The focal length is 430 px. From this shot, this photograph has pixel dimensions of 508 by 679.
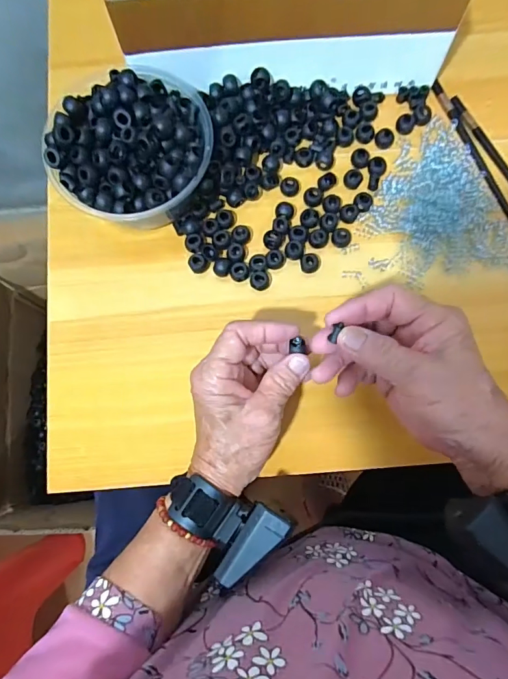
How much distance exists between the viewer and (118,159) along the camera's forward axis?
375 millimetres

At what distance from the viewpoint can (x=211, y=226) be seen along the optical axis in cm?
41.5

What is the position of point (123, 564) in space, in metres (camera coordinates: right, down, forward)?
(-0.093, 0.160, 0.294)

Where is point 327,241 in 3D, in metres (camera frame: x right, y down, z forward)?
(0.069, -0.089, 0.414)

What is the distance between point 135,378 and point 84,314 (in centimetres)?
7.5

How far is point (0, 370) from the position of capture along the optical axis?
76.1 cm

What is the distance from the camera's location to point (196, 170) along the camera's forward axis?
37.5 centimetres

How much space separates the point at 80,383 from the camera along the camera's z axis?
386 millimetres

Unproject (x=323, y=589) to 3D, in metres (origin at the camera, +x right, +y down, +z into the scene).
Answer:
(0.051, 0.183, 0.300)

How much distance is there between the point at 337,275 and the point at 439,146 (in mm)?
161

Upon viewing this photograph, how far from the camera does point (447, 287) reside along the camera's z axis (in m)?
0.405

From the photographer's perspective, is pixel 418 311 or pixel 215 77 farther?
pixel 215 77

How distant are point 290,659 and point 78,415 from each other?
255mm

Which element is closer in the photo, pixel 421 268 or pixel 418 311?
pixel 418 311

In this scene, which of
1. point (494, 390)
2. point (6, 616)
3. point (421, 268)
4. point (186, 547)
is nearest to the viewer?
point (494, 390)

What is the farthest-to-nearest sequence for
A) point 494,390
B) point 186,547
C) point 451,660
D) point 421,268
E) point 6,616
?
1. point 6,616
2. point 421,268
3. point 186,547
4. point 494,390
5. point 451,660

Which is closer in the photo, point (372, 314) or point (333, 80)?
point (372, 314)

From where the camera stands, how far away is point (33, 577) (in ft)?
2.134

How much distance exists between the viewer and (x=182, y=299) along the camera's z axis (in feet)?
1.377

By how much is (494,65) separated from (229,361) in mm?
418

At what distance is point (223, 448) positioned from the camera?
305mm

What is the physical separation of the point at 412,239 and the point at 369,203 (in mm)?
52

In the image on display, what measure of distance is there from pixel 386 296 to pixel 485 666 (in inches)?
8.81
